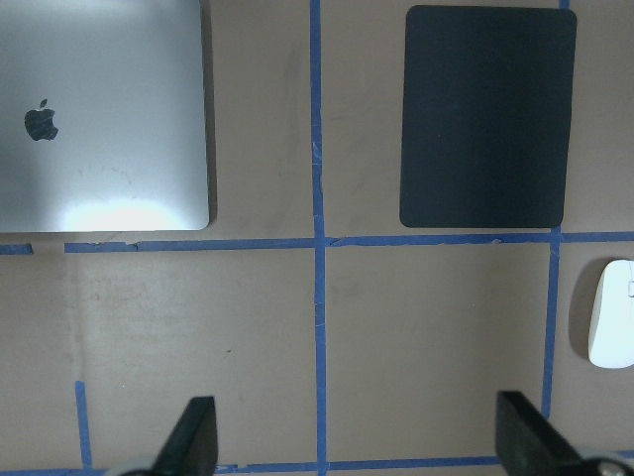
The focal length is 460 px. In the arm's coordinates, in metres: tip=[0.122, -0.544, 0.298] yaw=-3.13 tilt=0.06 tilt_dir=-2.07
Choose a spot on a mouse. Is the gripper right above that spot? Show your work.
Mouse: at (610, 341)
Spot straight below the gripper: (324, 277)
Offset right in the picture: about 0.288 m
Offset up in the picture: about -0.072 m
Picture right, in the arm's axes = (cos(yaw), sin(yaw)) = (cos(-3.13), sin(-3.13)) = (-1.000, -0.012)
Picture up, in the arm's axes = (-sin(yaw), cos(yaw)) = (0.012, -1.000)
Move = offset right * picture right + offset up * picture up = 0.288 * (-1.000, -0.012) + (-0.072) * (0.012, -1.000) = (-0.289, 0.069) m
New position = tip + move = (0.122, -0.544) + (-0.289, 0.069) = (-0.167, -0.475) m
Length of the move = sqrt((-0.289)^2 + 0.069^2) = 0.297 m
Lined up (within 0.02 m)? 0.297 >= 0.02, so no
